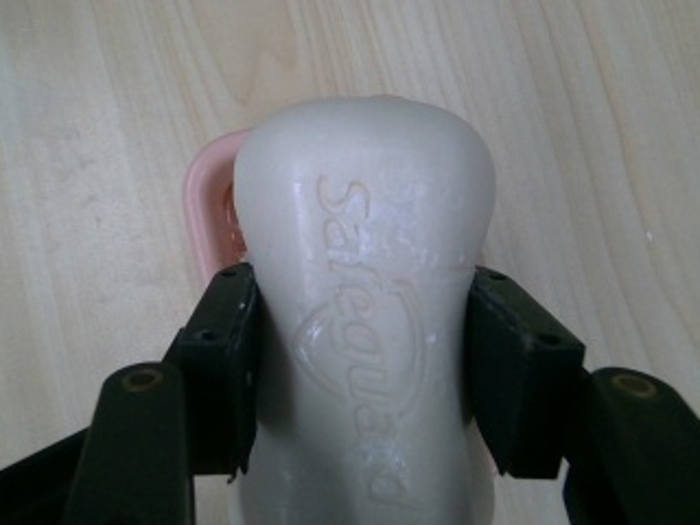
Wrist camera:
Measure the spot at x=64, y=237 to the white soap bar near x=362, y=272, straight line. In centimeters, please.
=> 15
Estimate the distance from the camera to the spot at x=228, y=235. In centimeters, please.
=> 14
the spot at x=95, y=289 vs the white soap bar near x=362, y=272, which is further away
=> spot at x=95, y=289
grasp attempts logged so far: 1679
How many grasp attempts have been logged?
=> 1679 grasp attempts
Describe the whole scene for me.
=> A black two-jaw gripper is closed around a white bar of soap with Safeguard embossed on it. Behind the soap, part of a pink dish is visible. Everything is above a light wood-grain surface.
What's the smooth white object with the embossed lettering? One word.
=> Soap
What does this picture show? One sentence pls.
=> A black gripper holding a white Safeguard soap bar over a pink dish on a pale wood-grain surface.
